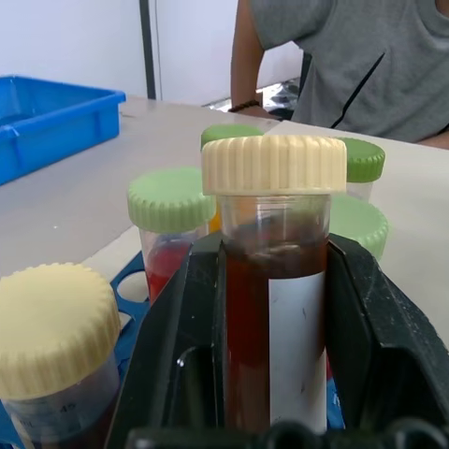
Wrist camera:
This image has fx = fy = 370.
Numbering the items starting from the image's right edge, which gets number 1, the green cap at column 168, row 203 or the cream cap at column 36, row 332?
the green cap
If someone behind the camera can't find the cream cap at column 36, row 332, should I say check to the left or right of the green cap at column 168, row 203?
left
Measuring in pixels up from the bottom edge of the photo, is the cream cap at column 36, row 332 at a greater height than the green cap at column 168, row 203?
no
